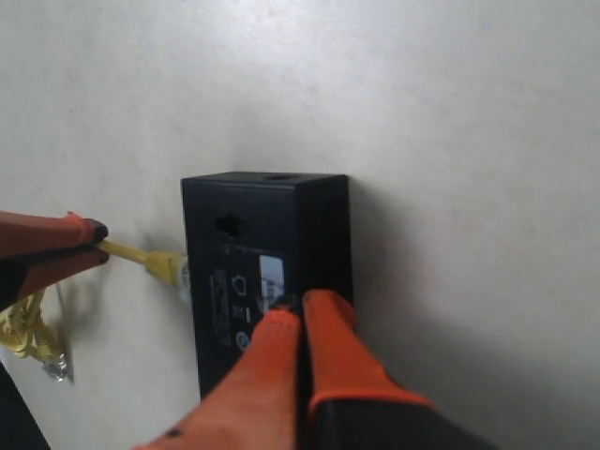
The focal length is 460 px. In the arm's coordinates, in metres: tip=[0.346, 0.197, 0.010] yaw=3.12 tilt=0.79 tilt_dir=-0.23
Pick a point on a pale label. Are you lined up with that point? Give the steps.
Pale label: pixel (270, 276)
Where the gripper would land, going straight down: (355, 313)
Gap right in the image ≈ -0.007 m
Gap up in the image ≈ 0.017 m
Image right, in the arm's axes = (cos(yaw), sin(yaw)) = (cos(3.12), sin(3.12)) = (-1.000, 0.022)
Image up, in the arm's axes = (-sin(yaw), cos(yaw)) = (-0.022, -1.000)
Move = gap right × image right + gap up × image up = -0.007 × (-1.000, 0.022) + 0.017 × (-0.022, -1.000) = (0.007, -0.017) m
New position = tip + move = (0.346, 0.197) + (0.007, -0.017) = (0.353, 0.180) m
Length of the move = √(0.007² + (-0.017)²) = 0.018 m
Lined up (within 0.02 m)? 0.018 < 0.02, so yes
